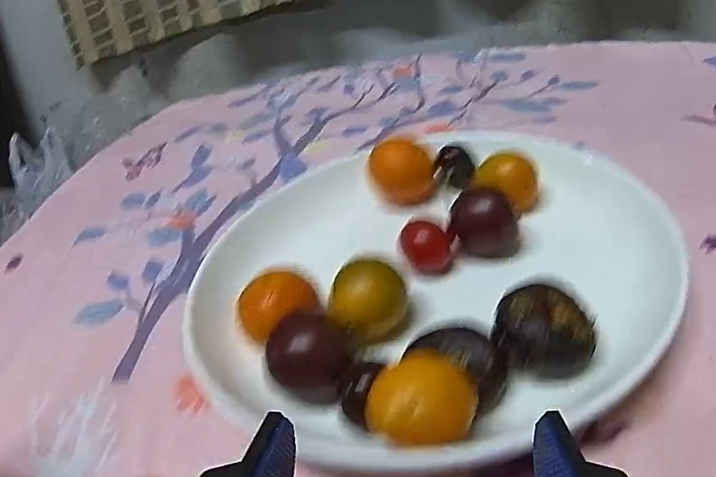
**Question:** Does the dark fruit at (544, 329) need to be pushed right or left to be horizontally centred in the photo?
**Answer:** Left.

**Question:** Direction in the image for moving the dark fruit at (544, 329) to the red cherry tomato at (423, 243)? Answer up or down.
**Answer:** Up.

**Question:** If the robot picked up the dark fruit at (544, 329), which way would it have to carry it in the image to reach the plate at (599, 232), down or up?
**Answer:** Up.

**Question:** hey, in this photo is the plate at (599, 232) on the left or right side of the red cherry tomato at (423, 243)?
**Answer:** Right.

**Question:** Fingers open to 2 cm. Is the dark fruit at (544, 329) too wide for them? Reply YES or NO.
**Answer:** YES.

